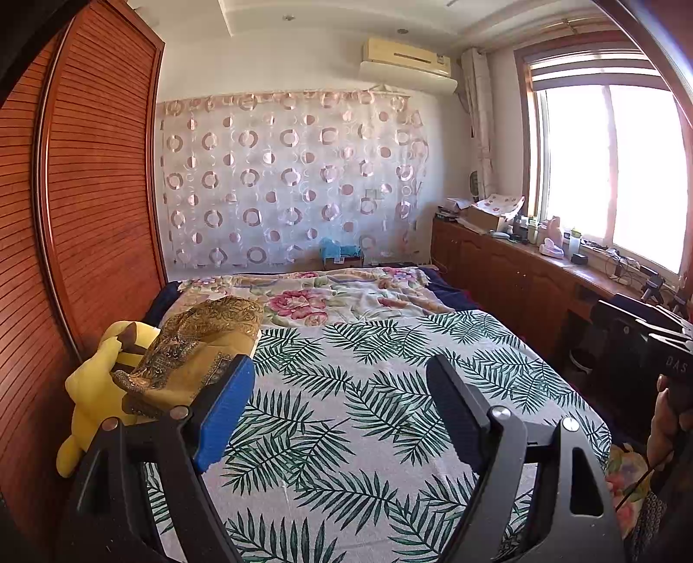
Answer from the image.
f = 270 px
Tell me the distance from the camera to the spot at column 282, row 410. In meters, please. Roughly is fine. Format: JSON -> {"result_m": 0.3}
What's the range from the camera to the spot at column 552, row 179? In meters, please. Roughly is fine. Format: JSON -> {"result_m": 1.4}
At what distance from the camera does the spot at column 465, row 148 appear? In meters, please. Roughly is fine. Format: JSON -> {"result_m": 2.0}
